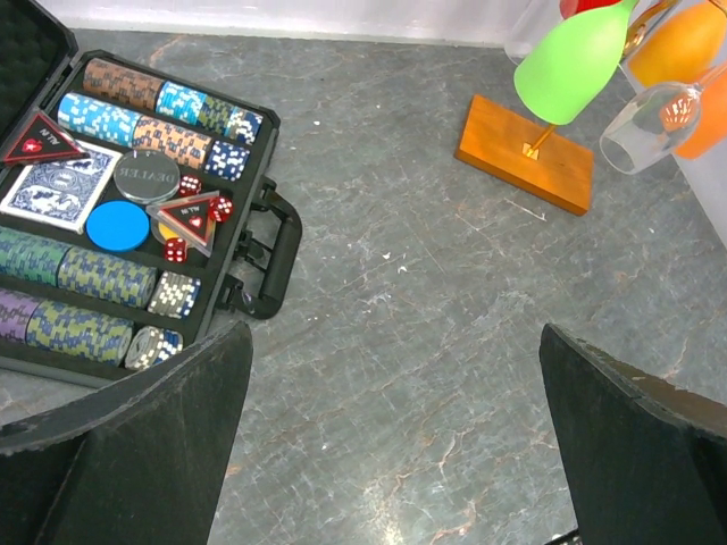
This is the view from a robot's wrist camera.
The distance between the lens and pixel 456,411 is 20.9in.
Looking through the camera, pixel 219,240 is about 19.2in away.
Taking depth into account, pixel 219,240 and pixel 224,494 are 9.2in apart.
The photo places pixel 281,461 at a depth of 18.4in.
